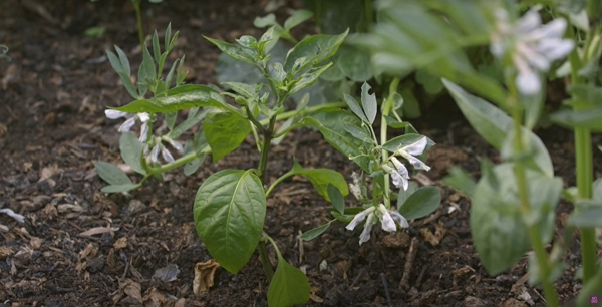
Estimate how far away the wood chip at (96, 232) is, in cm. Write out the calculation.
Edges: (78, 235), (119, 227)
True size ≈ 4.0 cm
Size in pixels = √((119 - 78)² + (235 - 227)²) = 42 px
Focal length ≈ 1310 px
Depth = focal length · true size / size in pixels = 1310 · 4.0 / 42 = 124.8 cm
